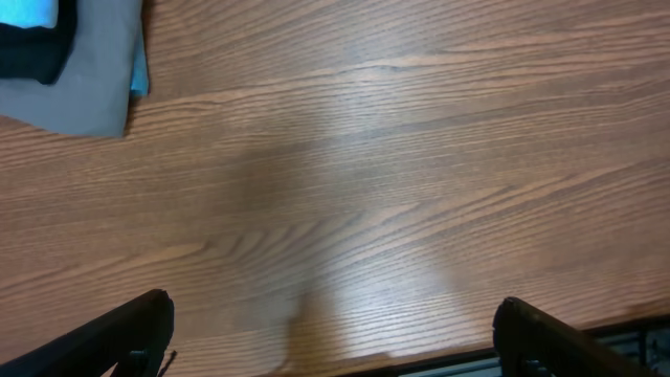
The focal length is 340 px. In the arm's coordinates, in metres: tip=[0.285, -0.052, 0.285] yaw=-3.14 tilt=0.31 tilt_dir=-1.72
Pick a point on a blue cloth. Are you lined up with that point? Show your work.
Blue cloth: at (31, 17)
Going straight down, the gripper lands at: (323, 179)
Error right in the picture ~ -0.210 m
Error up in the picture ~ 0.131 m
Picture right, in the arm's axes = (cos(yaw), sin(yaw)) = (cos(-3.14), sin(-3.14)) = (-1.000, -0.002)
Picture up, in the arm's axes = (-sin(yaw), cos(yaw)) = (0.002, -1.000)
Move = error right * picture right + error up * picture up = -0.210 * (-1.000, -0.002) + 0.131 * (0.002, -1.000) = (0.210, -0.131) m
New position = tip + move = (0.285, -0.052) + (0.210, -0.131) = (0.495, -0.183) m
Length of the move = sqrt(0.210**2 + (-0.131)**2) = 0.248 m
Lined up (within 0.02 m)? 0.248 >= 0.02, so no
